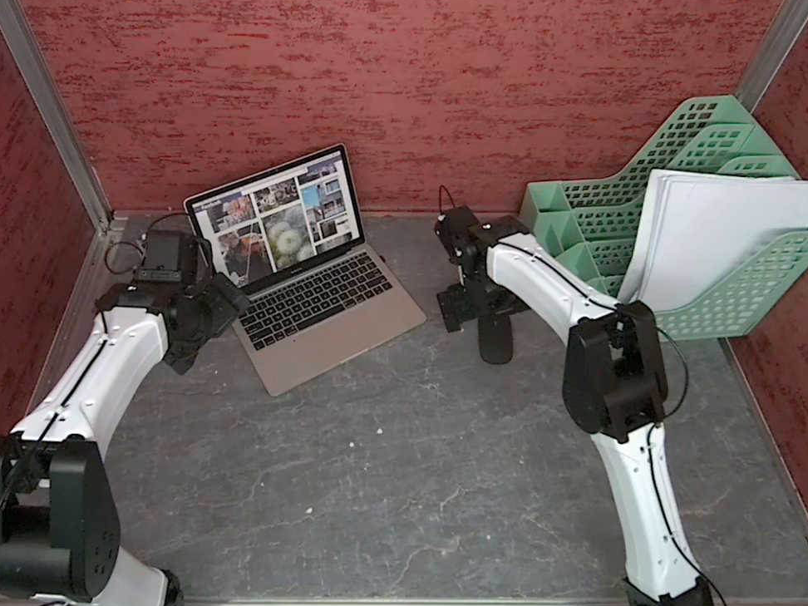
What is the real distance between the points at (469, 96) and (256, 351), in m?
0.574
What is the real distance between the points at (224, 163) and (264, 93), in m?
0.187
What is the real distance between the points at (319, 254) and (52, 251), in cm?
48.3
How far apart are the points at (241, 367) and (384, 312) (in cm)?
26.6
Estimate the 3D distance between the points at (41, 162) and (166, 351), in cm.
62.7
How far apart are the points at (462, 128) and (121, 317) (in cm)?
73.2
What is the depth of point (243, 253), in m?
1.066
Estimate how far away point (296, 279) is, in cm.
111.9
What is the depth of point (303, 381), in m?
0.991
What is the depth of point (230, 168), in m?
1.186
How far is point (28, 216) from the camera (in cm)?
100.8
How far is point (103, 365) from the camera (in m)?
0.532
